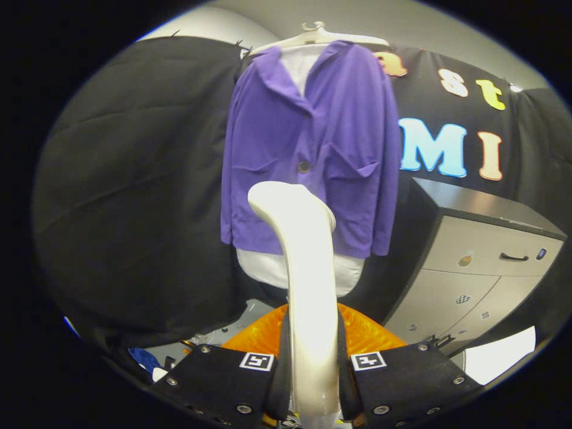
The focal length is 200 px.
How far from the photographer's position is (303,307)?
10.5 cm

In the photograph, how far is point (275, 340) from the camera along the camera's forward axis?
0.086m

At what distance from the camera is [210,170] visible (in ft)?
2.915

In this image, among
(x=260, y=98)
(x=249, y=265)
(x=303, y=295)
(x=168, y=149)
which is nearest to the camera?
(x=303, y=295)

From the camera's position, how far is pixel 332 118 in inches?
12.41

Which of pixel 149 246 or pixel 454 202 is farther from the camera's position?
pixel 149 246

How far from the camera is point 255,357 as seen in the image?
63mm

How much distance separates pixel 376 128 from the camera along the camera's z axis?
0.998 ft

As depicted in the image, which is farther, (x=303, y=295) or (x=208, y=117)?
(x=208, y=117)

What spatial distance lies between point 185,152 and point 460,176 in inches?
51.89

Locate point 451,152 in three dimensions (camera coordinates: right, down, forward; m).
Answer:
(0.775, -0.364, 0.638)

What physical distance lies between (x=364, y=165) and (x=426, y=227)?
20.3 centimetres

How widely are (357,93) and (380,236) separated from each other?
13.48 inches

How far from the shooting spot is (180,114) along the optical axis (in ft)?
2.324

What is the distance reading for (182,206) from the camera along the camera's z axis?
817 millimetres

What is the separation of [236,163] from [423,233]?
46.1 centimetres

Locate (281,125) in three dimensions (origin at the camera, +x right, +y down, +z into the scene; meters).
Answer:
(-0.015, -0.209, 0.363)
